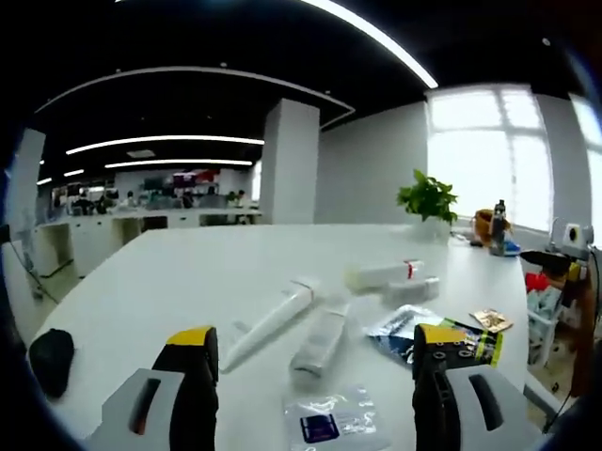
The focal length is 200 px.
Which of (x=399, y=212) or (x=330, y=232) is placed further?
(x=399, y=212)

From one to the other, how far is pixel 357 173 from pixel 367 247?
2.618 meters

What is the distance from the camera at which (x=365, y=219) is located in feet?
9.601

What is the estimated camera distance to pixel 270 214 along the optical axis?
2.854 m

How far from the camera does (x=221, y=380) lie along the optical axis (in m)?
0.121

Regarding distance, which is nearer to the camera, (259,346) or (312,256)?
(259,346)

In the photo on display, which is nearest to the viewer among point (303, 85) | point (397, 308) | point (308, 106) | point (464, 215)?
point (397, 308)

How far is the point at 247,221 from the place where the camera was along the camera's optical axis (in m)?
3.071

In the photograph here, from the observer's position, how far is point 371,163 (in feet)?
9.084

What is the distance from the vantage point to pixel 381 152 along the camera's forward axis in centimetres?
259.9

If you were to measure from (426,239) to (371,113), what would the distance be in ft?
8.780

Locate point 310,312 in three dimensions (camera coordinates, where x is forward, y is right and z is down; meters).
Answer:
(0.250, 0.001, 0.100)

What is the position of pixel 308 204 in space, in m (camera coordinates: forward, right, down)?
(3.110, -0.020, -0.507)

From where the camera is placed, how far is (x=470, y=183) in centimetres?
163.3

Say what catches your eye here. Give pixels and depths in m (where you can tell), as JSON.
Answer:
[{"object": "potted plant", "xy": [428, 199], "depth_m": 0.902}, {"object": "long tube", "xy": [273, 324], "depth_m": 0.196}, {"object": "red band", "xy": [410, 272]}, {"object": "white table", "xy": [169, 283], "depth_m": 0.278}, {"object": "small tube", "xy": [411, 292], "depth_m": 0.270}]

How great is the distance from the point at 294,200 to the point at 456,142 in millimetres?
2411

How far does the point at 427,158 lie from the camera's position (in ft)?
6.677

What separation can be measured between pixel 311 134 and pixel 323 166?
831 millimetres
